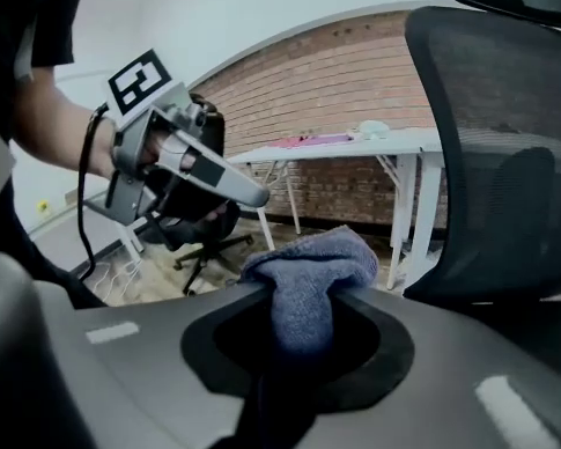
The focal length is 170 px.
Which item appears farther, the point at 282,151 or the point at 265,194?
the point at 282,151

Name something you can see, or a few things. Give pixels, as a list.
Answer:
- backrest (519, 154)
- cloth (305, 275)

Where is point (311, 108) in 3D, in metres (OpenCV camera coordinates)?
(0.183, -0.722, 0.931)

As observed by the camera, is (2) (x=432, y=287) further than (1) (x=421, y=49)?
Yes

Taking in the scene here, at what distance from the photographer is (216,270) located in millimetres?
1257

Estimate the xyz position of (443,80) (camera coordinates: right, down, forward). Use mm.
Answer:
(224, -194, 129)

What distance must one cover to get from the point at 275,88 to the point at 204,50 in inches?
28.76

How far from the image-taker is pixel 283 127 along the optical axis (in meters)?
1.11

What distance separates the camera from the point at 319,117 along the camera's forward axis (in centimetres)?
94.0

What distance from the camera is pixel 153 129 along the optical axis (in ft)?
0.42

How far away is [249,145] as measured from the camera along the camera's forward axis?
4.438ft

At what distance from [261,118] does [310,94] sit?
42.2cm

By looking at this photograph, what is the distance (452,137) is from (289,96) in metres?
1.09

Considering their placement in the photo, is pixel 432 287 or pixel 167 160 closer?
pixel 167 160

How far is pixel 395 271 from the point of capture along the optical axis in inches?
28.72

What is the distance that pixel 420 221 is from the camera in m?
0.48

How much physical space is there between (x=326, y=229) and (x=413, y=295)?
1.10 m

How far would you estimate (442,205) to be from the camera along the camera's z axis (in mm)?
809
